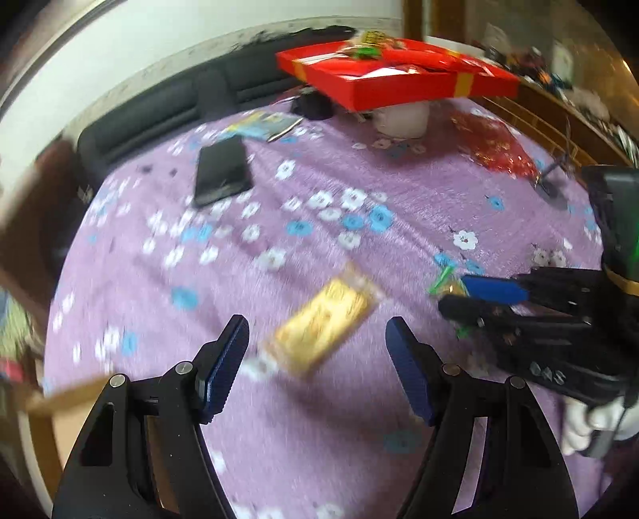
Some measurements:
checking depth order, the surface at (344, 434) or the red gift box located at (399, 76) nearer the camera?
the surface at (344, 434)
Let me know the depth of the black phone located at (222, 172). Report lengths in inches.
11.5 in
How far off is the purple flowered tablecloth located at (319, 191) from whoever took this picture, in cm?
24.6 cm
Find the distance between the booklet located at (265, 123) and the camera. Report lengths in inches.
14.4 in
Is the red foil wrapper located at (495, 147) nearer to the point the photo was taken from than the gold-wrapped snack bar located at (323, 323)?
no
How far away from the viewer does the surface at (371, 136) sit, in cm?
31.7 cm
